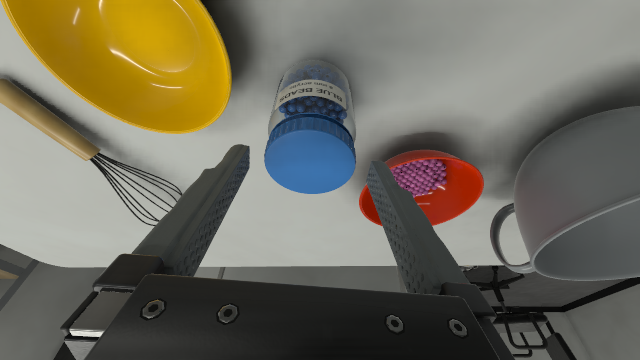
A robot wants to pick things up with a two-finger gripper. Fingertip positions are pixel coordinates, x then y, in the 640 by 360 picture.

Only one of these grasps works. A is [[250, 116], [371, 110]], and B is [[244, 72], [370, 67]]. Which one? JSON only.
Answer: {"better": "A", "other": "misses"}

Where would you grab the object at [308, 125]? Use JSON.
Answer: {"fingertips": [[256, 132], [365, 141]]}

